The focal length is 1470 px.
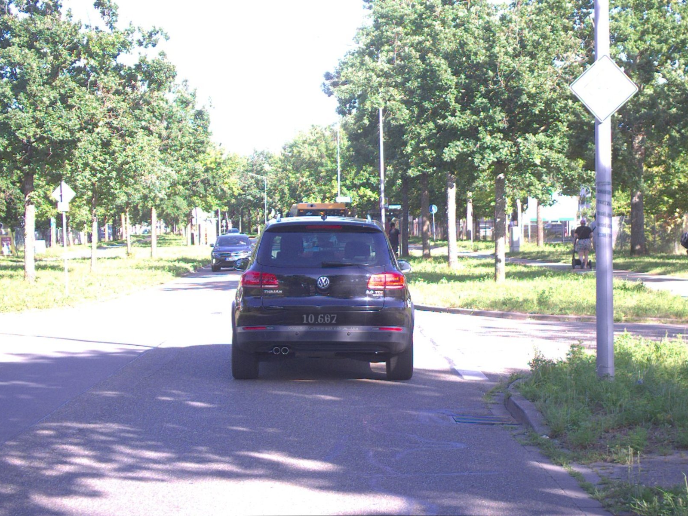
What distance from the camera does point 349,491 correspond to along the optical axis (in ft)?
28.9

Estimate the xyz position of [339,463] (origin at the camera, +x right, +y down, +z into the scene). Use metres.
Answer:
(-0.03, 1.37, 9.87)

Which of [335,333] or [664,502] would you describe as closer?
[664,502]

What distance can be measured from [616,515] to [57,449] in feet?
13.7

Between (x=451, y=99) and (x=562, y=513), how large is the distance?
2665 centimetres

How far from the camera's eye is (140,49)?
4180 centimetres

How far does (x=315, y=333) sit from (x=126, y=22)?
1169 inches

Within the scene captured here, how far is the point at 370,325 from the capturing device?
13928mm

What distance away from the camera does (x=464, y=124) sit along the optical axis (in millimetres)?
33827

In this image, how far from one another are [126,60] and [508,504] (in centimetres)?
3661

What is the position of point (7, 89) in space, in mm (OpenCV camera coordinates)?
(-9172, -4564, 40219)

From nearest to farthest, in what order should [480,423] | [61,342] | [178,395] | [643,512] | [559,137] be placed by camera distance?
[643,512] → [480,423] → [178,395] → [61,342] → [559,137]

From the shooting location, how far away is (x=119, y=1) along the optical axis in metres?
41.5

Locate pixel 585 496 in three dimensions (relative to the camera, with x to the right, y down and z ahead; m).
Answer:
(1.42, 1.40, 8.67)

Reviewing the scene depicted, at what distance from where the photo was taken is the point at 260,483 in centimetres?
907

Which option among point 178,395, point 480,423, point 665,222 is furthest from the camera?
point 665,222

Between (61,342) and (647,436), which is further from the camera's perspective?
(61,342)

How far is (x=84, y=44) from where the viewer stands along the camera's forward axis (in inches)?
1626

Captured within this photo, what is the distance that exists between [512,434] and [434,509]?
3133 mm

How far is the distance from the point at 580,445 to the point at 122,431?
3.46 metres

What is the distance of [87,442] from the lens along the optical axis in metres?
10.8

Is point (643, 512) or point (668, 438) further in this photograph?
point (668, 438)

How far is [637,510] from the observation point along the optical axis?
7970mm
